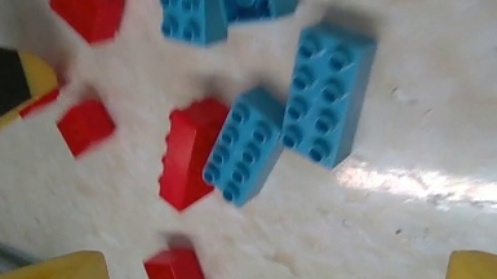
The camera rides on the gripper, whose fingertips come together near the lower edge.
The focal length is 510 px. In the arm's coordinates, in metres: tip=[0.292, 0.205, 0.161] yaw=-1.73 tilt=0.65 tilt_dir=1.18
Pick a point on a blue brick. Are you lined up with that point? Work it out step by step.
Blue brick: at (245, 153)
Going straight down, the gripper lands at: (492, 79)
Offset right in the picture ≈ -0.114 m
Offset up in the picture ≈ -0.057 m
Picture right, in the arm's axes = (cos(yaw), sin(yaw)) = (cos(-1.73), sin(-1.73)) = (-0.159, -0.987)
Picture up, in the arm's axes = (-sin(yaw), cos(yaw)) = (0.987, -0.159)
Move = offset right × picture right + offset up × picture up = -0.114 × (-0.159, -0.987) + (-0.057) × (0.987, -0.159) = (-0.038, 0.122) m
Target = tip + move = (0.292, 0.205) + (-0.038, 0.122) = (0.254, 0.327) m
Distance to move = √((-0.038)² + 0.122²) = 0.128 m
Lined up (within 0.02 m)? 0.128 ≥ 0.02, so no
